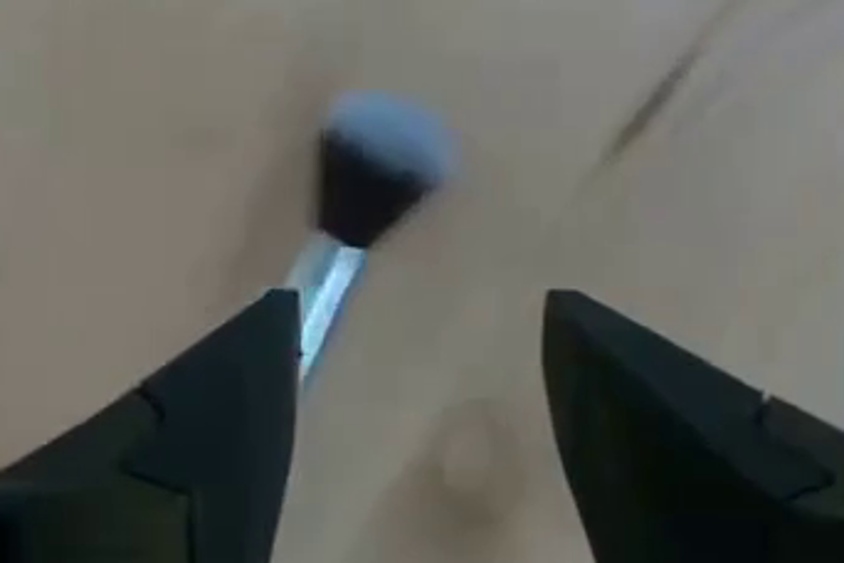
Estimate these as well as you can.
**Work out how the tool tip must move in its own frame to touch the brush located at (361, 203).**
Left: 0.5cm, up: 0.1cm and forward: 4.5cm

